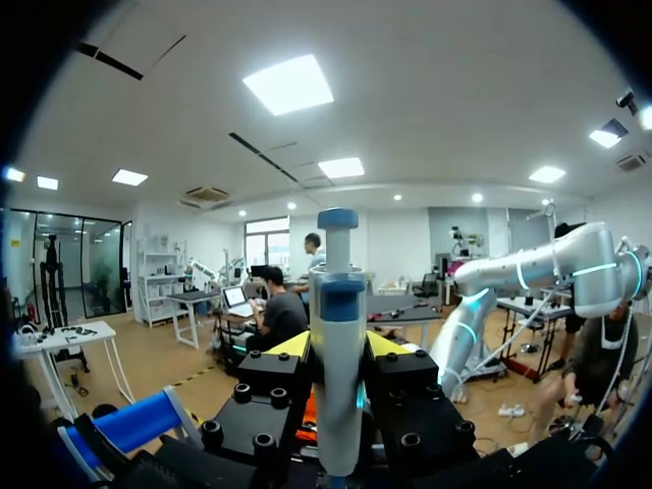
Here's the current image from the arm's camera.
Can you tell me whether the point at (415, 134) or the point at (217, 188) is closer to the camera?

point at (415, 134)

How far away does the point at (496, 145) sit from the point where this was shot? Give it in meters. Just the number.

1.95

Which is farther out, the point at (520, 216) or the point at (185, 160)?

point at (520, 216)

